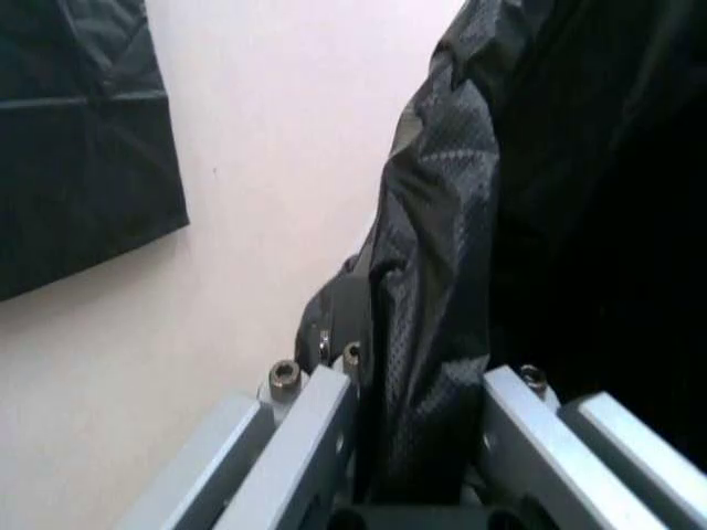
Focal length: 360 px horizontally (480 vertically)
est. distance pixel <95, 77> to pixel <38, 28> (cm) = 5
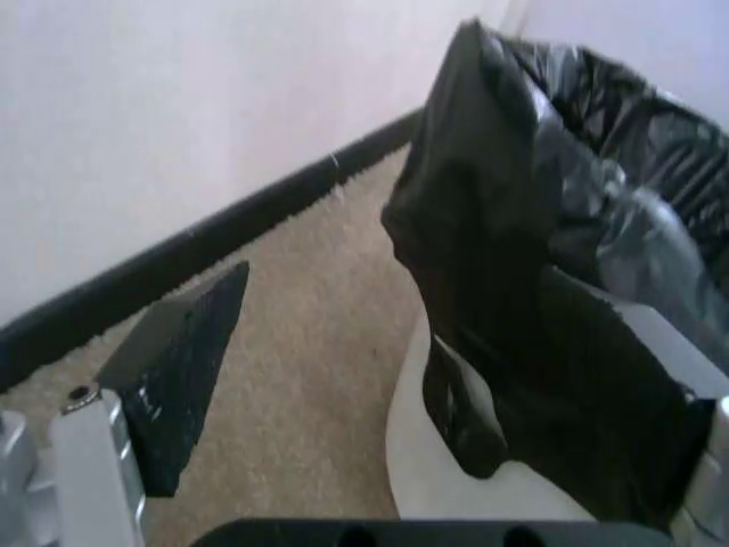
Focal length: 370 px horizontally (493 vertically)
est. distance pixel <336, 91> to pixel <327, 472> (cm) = 36
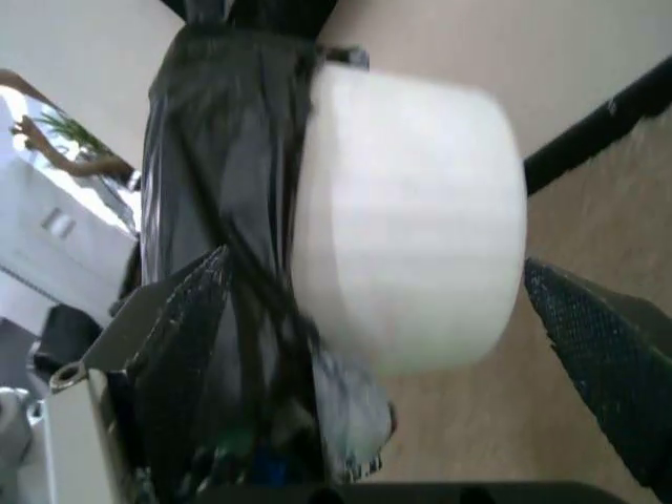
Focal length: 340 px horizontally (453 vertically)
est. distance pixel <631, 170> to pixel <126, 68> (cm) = 86
